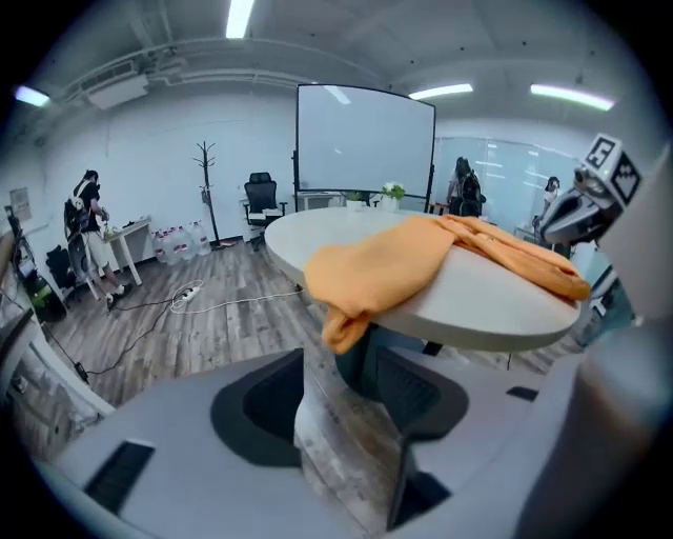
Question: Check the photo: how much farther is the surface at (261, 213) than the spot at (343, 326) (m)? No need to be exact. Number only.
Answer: 2.2

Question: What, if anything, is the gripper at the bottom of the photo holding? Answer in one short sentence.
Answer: The gripper's jaws are open and holding nothing.

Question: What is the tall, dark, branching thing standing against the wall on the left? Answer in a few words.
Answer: A coat rack

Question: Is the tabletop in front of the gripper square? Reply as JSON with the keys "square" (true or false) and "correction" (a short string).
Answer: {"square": false, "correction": "The tabletop is rounded, not square."}

